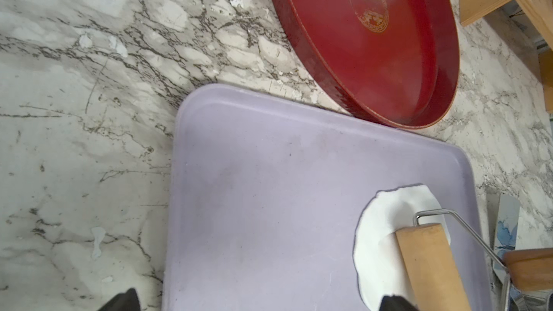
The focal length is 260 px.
To blur out the wooden roller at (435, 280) for privacy, which half of the image should I blur, right or left?
right
Which of the wooden roller or the dough survives longer if the picture is cropped upward from its bottom?
the dough
To place a caption next to the wooden roller outside the gap between the wooden roller and the gripper, should it sit to the right or left of the wooden roller?
right
